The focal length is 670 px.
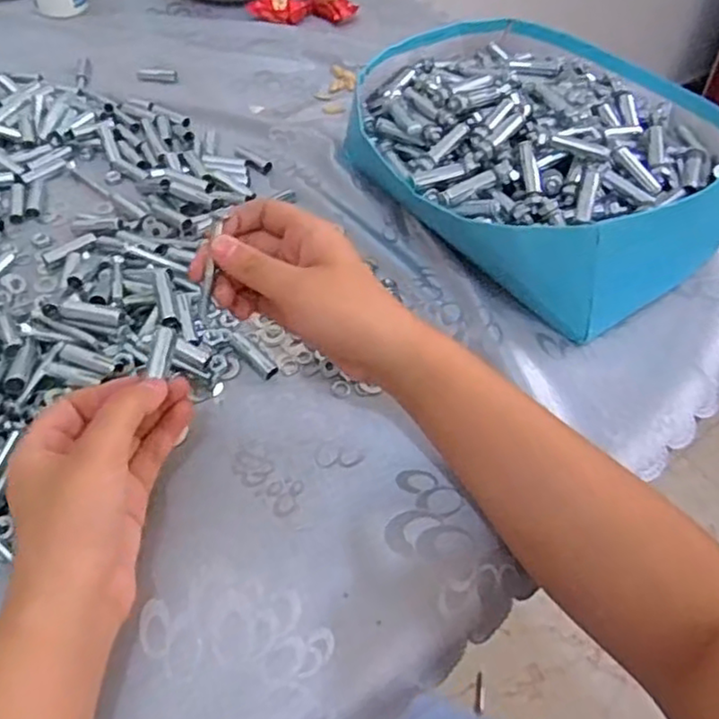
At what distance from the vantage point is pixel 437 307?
1.563 ft

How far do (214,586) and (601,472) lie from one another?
204 millimetres

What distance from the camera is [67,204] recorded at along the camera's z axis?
53.7cm

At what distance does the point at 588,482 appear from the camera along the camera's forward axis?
1.124 feet

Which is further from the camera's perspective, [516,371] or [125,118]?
[125,118]

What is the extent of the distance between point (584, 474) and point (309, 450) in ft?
0.510

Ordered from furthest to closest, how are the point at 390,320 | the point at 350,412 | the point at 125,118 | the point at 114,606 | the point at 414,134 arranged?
the point at 125,118 → the point at 414,134 → the point at 350,412 → the point at 390,320 → the point at 114,606

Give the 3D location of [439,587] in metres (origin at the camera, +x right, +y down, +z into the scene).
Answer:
(0.042, 0.115, 0.364)

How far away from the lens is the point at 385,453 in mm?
408

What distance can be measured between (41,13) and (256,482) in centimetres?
66.3

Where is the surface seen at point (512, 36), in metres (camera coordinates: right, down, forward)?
(0.144, -0.304, 0.588)

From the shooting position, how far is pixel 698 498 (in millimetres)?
1288

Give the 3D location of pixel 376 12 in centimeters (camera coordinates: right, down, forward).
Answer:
(2.3, -44.3, 79.9)

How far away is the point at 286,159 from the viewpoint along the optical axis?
0.584 meters

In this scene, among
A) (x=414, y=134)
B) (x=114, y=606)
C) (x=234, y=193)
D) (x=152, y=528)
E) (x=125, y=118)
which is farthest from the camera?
(x=125, y=118)

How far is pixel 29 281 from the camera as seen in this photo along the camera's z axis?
0.484 metres

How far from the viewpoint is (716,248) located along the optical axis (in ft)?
1.707

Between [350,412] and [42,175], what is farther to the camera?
[42,175]

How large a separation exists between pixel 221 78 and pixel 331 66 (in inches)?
4.61

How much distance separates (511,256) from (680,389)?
0.479 ft

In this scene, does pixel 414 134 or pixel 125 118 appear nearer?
pixel 414 134

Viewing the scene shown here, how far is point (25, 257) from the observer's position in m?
0.498

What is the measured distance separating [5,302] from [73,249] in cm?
6.1
